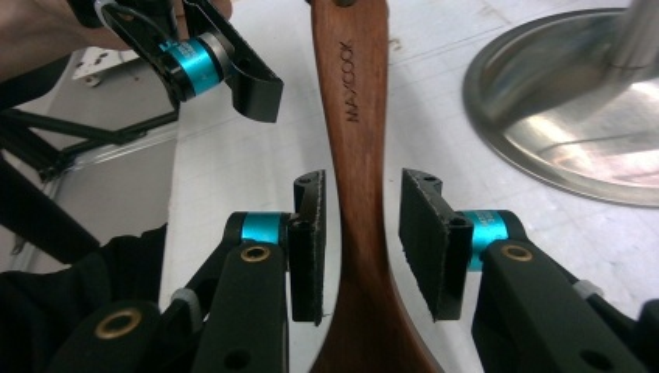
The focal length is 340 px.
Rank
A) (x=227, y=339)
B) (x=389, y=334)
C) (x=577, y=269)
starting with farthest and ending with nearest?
(x=577, y=269), (x=389, y=334), (x=227, y=339)

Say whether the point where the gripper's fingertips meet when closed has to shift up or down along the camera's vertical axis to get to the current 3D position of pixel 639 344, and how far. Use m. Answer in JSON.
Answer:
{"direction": "down", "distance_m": 0.018}

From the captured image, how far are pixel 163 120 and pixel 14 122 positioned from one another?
465 millimetres

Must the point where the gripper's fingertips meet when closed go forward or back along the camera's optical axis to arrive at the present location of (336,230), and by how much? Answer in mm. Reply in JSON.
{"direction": "forward", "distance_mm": 56}

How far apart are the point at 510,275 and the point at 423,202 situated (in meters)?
0.030

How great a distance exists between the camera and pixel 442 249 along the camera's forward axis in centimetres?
7.4

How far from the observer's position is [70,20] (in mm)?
219

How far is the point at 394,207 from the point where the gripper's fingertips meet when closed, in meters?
0.061

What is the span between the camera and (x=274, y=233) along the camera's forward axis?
7.6 centimetres

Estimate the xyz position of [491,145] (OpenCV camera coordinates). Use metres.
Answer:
(0.083, -0.021, 0.173)

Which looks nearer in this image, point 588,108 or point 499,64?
point 588,108

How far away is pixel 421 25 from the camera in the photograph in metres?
0.253

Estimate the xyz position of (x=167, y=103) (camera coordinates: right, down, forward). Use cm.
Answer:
(-70.4, -35.5, 145.6)

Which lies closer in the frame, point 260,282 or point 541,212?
point 260,282

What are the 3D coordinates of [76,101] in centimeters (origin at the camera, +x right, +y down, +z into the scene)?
(-126.9, -41.9, 168.1)

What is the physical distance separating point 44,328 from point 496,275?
301 mm

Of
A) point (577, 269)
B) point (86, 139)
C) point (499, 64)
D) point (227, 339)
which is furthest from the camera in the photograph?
point (86, 139)

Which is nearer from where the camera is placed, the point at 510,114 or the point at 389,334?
the point at 389,334

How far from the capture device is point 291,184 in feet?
0.632

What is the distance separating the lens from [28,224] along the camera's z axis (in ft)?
1.263

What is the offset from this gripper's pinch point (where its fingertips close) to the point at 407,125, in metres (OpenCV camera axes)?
(0.037, -0.042, 0.085)

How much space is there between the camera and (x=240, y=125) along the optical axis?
235 mm

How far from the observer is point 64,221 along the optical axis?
16.07 inches

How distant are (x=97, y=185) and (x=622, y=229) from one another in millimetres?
1493

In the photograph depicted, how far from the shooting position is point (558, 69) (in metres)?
0.191

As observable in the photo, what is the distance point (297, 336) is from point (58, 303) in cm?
23.6

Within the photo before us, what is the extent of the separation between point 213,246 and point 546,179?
168mm
